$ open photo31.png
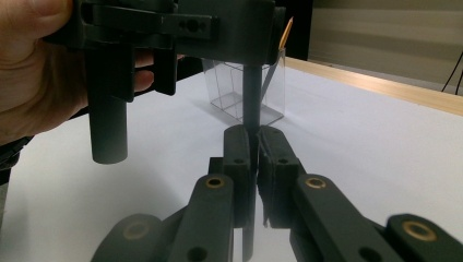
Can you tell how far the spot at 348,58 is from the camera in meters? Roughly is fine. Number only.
1.50
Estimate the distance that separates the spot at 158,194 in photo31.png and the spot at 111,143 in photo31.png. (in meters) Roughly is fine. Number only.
0.10
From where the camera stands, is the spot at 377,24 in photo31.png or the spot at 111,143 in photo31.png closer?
spot at 111,143 in photo31.png
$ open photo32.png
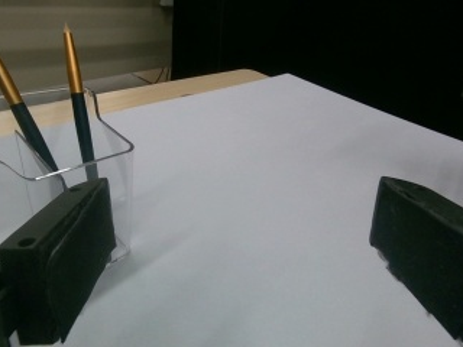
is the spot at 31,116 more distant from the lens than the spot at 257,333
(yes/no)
no
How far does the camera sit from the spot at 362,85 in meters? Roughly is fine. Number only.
1.23
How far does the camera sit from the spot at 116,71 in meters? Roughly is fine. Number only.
1.69
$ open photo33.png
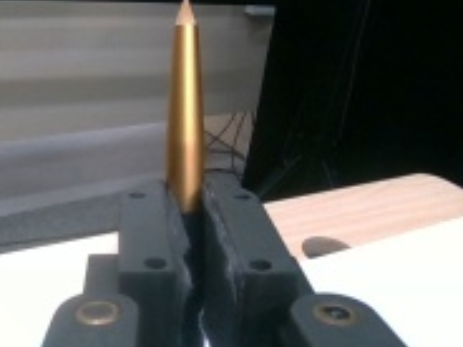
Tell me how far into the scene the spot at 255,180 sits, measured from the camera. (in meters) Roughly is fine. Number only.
1.61
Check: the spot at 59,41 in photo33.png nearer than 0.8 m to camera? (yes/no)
no
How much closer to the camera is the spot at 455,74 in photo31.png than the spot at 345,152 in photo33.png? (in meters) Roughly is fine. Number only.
0.57
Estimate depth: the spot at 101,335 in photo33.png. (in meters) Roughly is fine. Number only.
0.06
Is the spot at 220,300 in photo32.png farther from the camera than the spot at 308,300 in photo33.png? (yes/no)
yes
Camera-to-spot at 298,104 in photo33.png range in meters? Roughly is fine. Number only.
1.54
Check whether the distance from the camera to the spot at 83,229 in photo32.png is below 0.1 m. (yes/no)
yes
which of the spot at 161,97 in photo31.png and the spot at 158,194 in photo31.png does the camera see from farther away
spot at 161,97 in photo31.png
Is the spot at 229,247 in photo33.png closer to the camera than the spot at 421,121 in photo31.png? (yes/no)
yes
